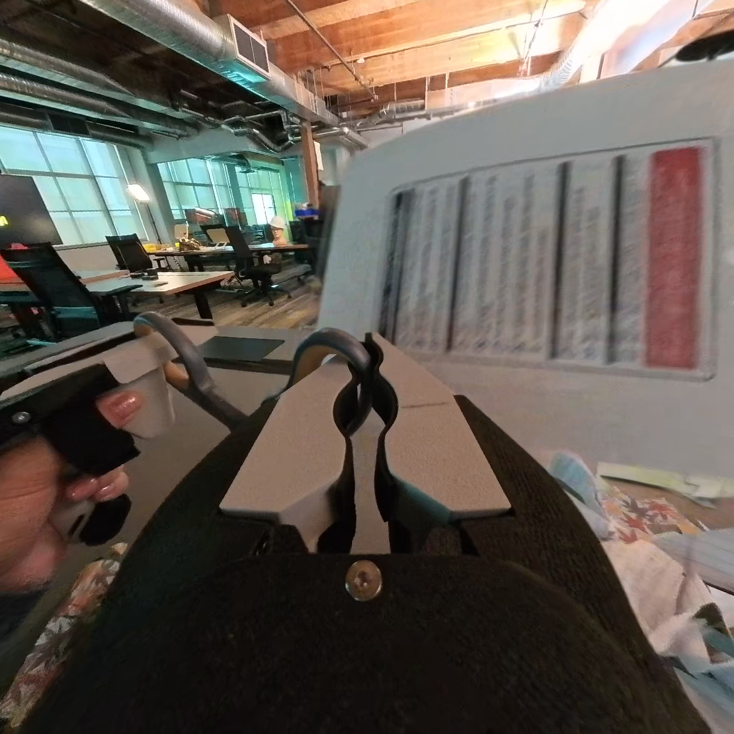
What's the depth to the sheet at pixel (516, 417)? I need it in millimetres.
149 millimetres.

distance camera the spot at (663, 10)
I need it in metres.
3.330 metres.

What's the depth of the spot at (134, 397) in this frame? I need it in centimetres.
17.5 centimetres.

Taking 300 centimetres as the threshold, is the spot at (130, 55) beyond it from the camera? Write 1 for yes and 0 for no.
1

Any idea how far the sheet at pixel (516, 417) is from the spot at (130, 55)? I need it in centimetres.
661.0 centimetres.

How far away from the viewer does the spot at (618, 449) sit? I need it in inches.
5.3 inches.

